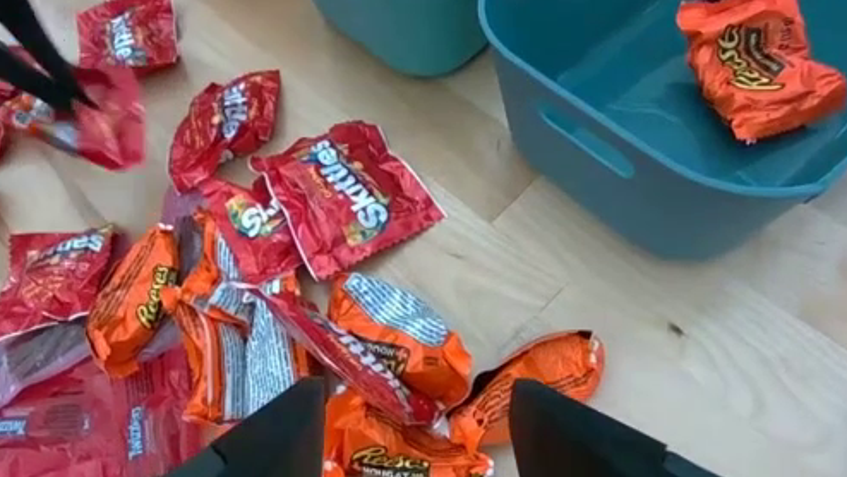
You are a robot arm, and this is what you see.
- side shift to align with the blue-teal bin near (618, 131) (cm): 7.2 to the right
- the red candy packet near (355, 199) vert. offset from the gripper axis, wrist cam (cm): 0.6 up
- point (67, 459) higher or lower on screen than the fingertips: lower
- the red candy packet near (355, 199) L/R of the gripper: left
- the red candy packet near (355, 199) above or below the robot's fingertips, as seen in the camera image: above
